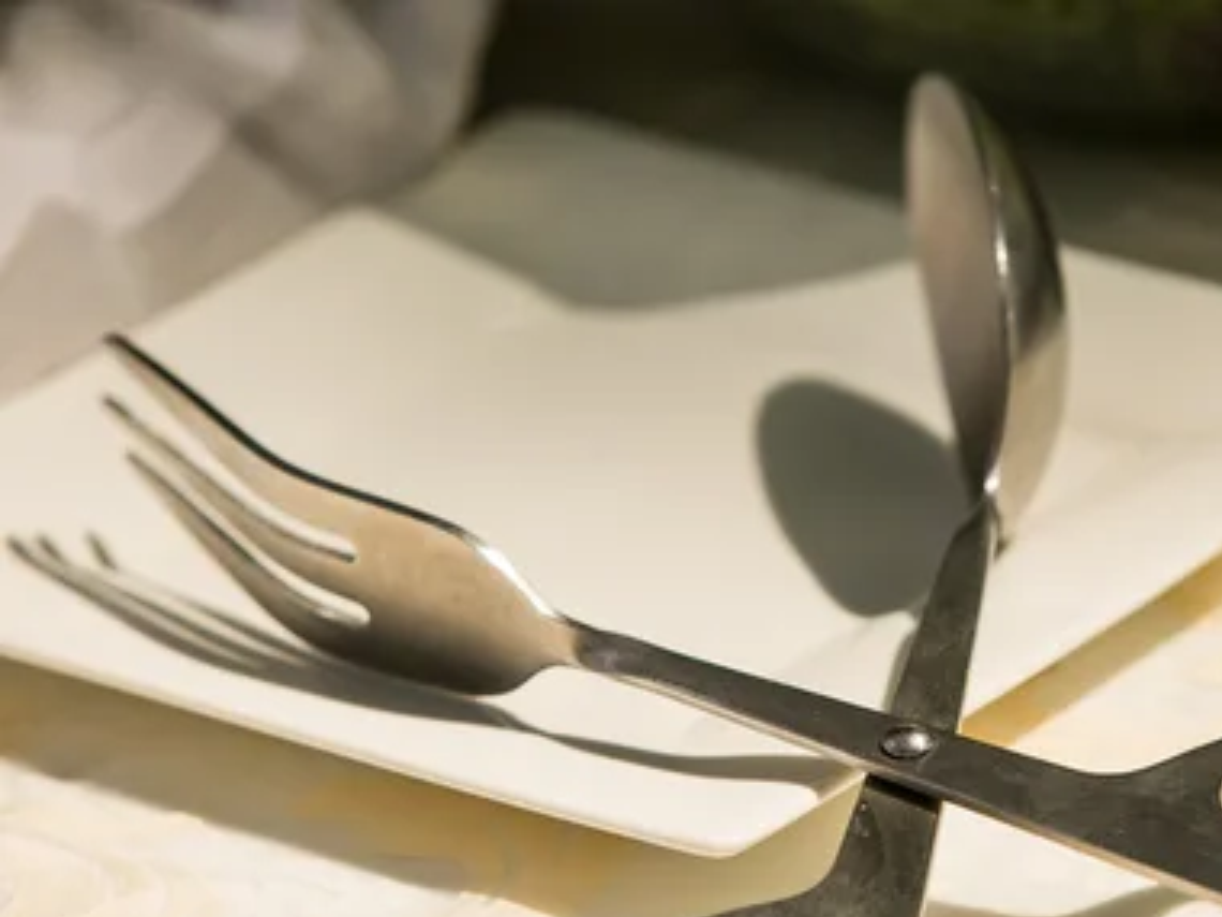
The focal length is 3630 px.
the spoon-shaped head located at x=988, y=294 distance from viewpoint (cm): 59
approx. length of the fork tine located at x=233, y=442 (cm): 4
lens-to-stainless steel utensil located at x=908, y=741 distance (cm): 50
